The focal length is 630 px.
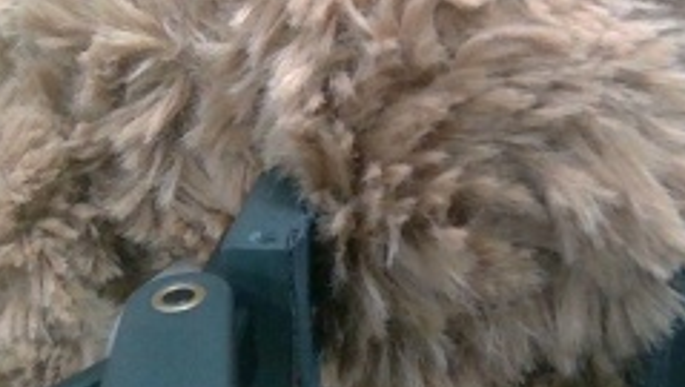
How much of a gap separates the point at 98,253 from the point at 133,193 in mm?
11

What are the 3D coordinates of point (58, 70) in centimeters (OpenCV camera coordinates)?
(-4.3, -1.9, 9.8)

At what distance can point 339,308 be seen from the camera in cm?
8.0

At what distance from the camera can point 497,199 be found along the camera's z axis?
0.071 meters

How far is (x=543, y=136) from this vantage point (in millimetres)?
70

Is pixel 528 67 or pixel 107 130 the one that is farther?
pixel 107 130

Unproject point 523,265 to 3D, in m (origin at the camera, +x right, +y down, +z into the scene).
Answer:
(0.021, 0.008, 0.072)

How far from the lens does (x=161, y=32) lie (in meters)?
0.091

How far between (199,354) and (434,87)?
0.127 ft

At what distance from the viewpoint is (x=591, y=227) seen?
0.069m

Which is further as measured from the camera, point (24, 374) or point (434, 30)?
point (24, 374)

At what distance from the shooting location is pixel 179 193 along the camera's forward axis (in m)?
0.092

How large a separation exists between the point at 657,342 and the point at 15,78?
0.099m

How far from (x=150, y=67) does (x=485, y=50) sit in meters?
0.049

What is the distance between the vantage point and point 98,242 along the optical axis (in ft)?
0.321

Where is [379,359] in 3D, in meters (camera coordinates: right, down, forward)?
(0.005, 0.021, 0.080)

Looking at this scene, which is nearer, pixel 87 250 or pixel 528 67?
pixel 528 67

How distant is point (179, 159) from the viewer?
0.092 meters

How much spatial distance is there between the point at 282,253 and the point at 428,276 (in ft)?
0.057

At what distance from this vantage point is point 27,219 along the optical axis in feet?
0.318
